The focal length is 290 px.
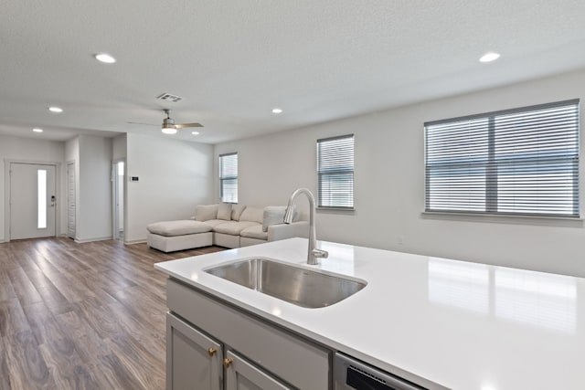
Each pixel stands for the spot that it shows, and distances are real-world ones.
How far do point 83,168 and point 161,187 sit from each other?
6.04 ft

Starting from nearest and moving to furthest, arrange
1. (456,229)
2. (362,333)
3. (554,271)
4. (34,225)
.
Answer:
(362,333) → (554,271) → (456,229) → (34,225)

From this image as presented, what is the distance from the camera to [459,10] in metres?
2.06

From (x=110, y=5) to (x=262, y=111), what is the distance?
9.38 ft

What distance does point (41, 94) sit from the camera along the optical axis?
12.4ft

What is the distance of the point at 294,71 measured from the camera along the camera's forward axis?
10.3 feet

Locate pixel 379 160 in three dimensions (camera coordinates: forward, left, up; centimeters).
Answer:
(479, -143, 57)

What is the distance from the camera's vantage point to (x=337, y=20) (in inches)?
86.1

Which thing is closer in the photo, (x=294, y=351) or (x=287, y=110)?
(x=294, y=351)

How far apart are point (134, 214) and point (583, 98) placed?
7.70 m

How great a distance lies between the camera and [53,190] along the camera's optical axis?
7.73m

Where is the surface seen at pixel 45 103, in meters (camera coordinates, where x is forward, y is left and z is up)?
(4.20, 3.55, 1.31)

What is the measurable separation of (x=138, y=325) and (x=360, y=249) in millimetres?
2168

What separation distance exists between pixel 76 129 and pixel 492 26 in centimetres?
727

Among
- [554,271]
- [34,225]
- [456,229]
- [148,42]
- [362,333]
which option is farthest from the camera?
[34,225]

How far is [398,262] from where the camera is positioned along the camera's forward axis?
1589 millimetres

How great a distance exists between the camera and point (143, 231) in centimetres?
677

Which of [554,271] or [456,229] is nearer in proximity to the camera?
[554,271]

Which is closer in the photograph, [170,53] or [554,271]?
[170,53]

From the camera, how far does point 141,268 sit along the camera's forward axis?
4.58 meters

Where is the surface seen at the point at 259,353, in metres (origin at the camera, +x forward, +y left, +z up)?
(1.01, 0.11, -0.55)

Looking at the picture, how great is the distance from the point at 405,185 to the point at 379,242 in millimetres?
1006

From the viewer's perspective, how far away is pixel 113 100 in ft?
13.3
